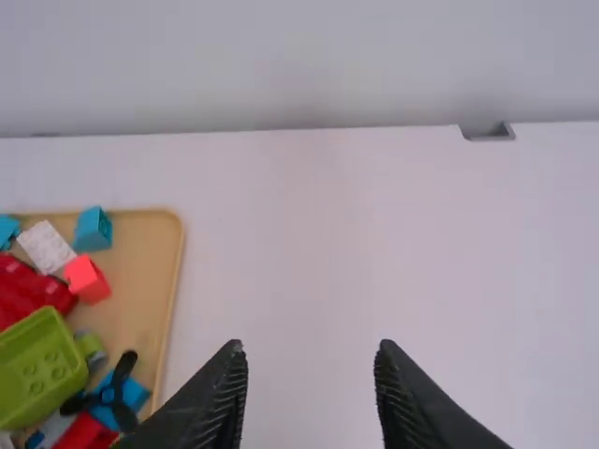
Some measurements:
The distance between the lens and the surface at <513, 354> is 30.6cm.
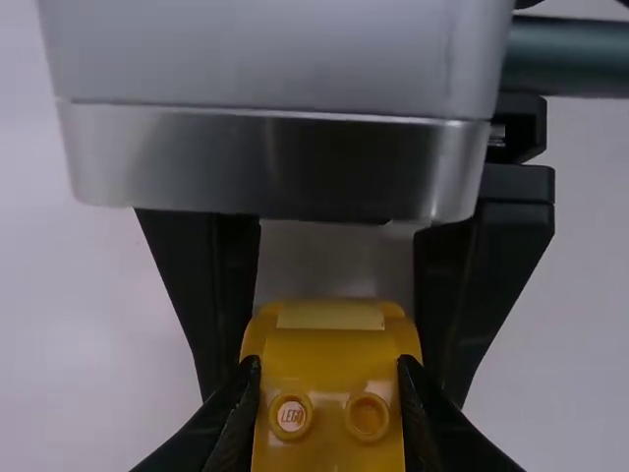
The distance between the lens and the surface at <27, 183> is 18.5cm.
